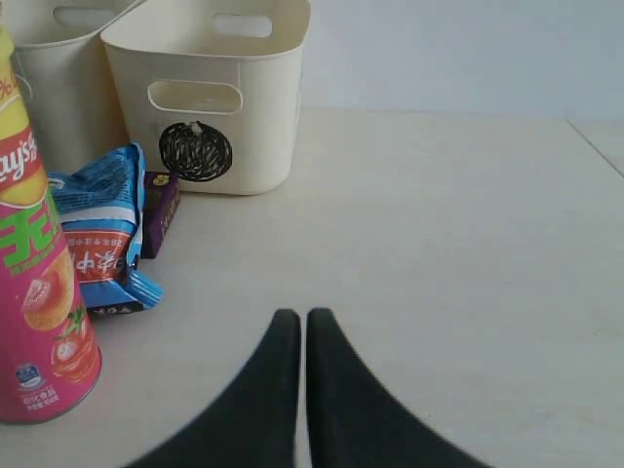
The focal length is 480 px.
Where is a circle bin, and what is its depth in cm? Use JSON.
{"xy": [209, 80], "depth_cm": 39.5}
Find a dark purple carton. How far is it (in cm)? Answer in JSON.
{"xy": [161, 184], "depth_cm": 43.1}
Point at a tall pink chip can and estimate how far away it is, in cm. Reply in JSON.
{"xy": [51, 361], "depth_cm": 25.8}
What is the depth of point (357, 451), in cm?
6.2
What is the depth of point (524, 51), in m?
0.607
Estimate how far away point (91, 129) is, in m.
0.461
